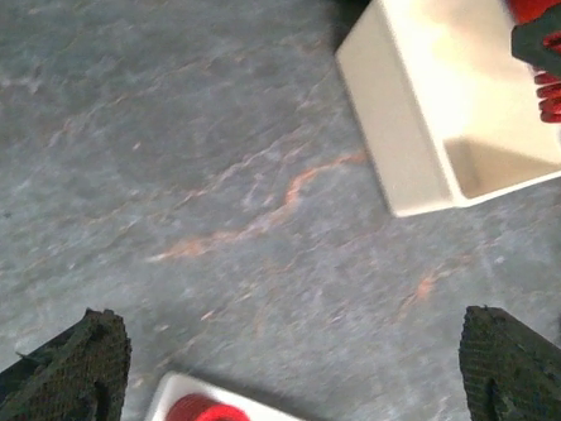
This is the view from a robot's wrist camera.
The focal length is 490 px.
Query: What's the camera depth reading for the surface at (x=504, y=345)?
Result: 0.081 m
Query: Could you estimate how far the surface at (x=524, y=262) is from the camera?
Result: 0.390 m
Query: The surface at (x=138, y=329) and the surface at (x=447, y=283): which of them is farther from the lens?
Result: the surface at (x=447, y=283)
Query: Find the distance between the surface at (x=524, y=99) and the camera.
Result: 0.337 m
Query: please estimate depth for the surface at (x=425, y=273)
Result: 0.349 m
